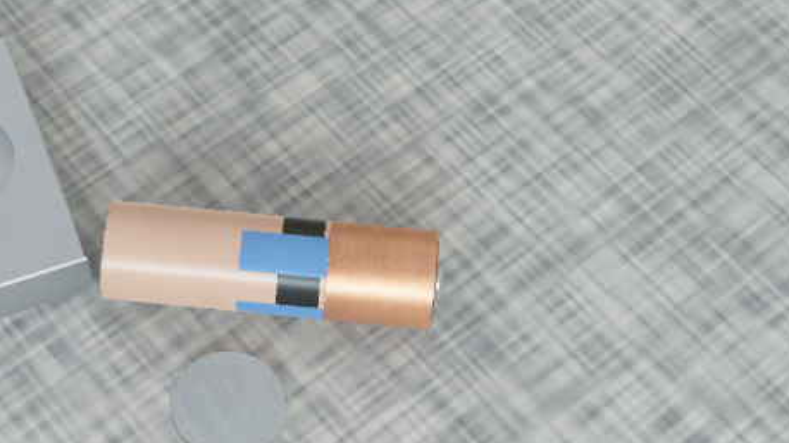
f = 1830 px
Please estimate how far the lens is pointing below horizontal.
58 deg
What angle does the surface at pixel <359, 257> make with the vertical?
78 deg
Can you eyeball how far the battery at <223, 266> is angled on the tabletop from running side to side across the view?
4 deg
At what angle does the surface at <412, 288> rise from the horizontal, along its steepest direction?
42 deg
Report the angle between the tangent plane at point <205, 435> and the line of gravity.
90 deg
